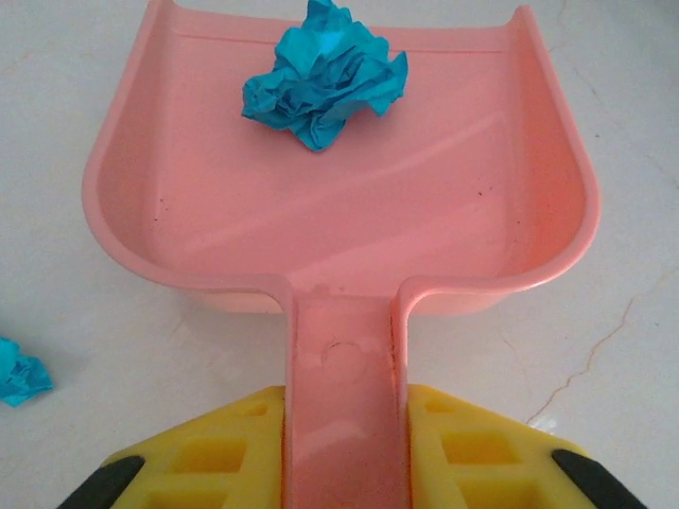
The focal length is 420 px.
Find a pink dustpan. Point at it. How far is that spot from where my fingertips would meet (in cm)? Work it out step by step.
Where the fingertips would meet: at (347, 409), depth ≈ 9.4 cm
Pink dustpan: at (458, 200), depth ≈ 14.2 cm
Ahead = object depth - fingertip depth = 14.2 - 9.4 = 4.8 cm
Right of the fingertips ≈ 3.9 cm
Down from the fingertips ≈ -5.3 cm
Total distance = √(ahead² + right² + down²) = √(4.8² + 3.9² + (-5.3)²) = 8.1 cm
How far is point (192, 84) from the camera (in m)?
0.15
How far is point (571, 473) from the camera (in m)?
0.06
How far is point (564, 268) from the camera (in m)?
0.10
